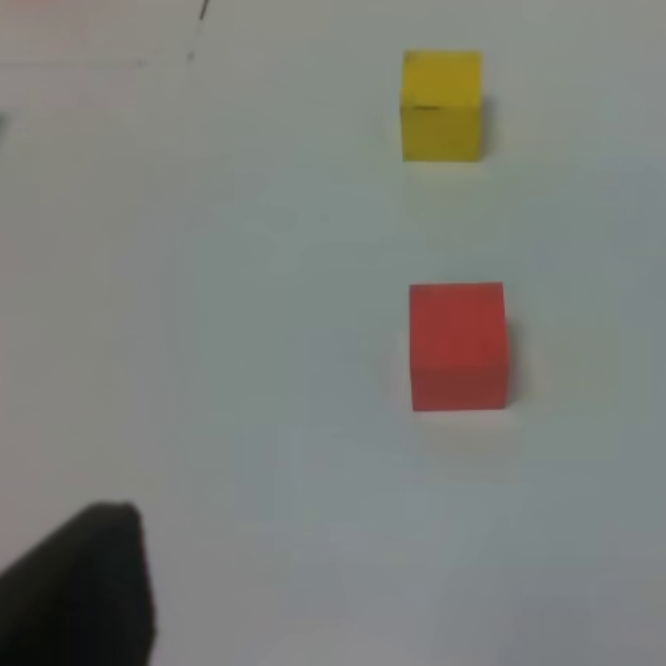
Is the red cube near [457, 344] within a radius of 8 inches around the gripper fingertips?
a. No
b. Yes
a
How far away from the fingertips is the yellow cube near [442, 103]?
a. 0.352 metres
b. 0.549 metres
a
